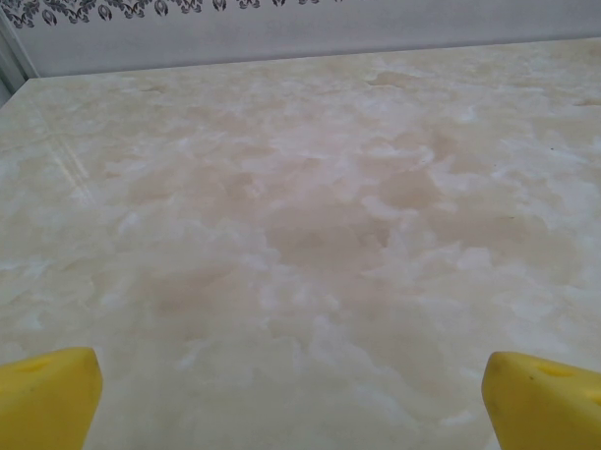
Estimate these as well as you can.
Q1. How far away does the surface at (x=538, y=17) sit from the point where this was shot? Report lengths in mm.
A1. Approximately 403 mm

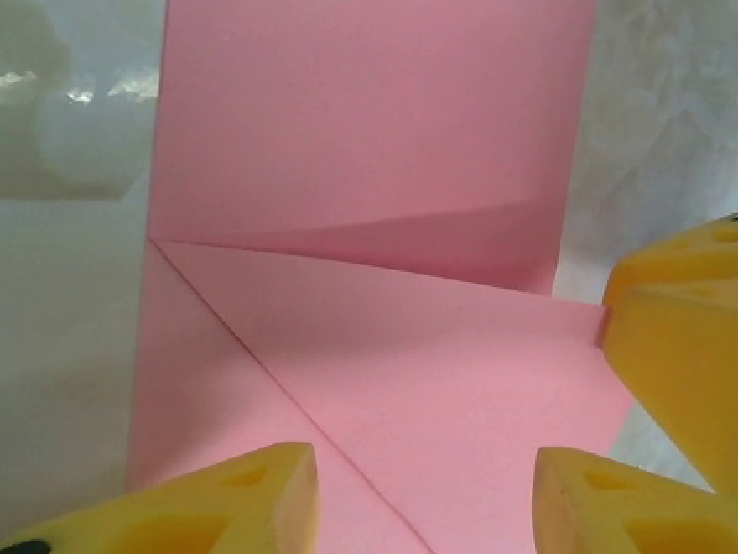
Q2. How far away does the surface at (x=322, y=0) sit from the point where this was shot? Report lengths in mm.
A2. Approximately 100 mm

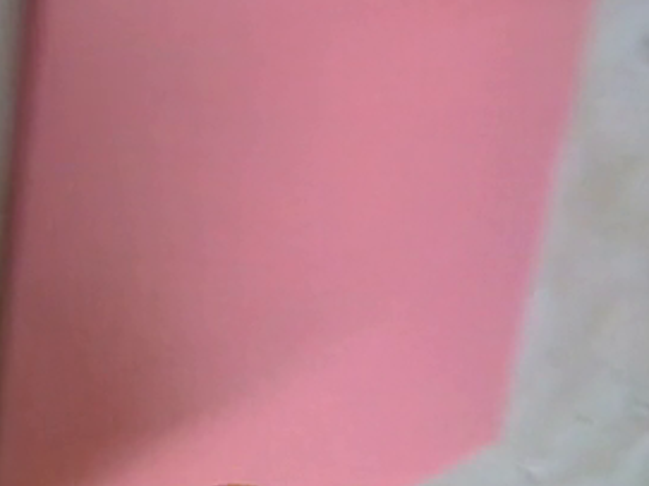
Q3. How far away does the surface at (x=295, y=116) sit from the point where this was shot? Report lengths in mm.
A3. Approximately 115 mm

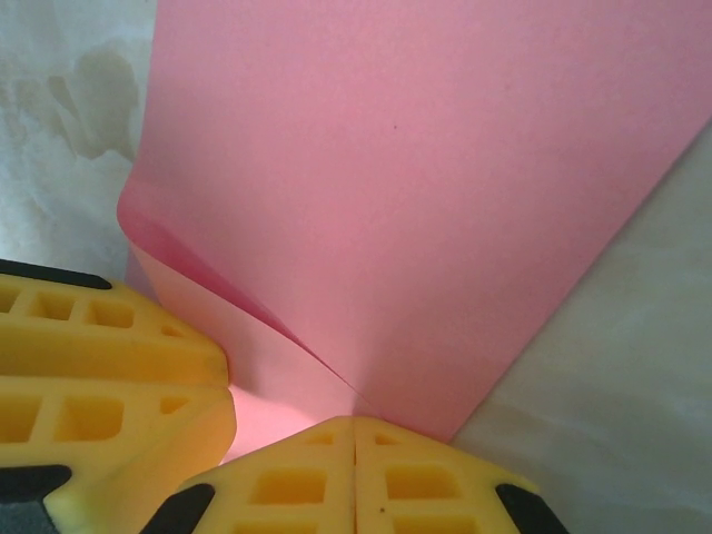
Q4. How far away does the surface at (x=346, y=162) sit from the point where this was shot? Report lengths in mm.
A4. Approximately 75 mm

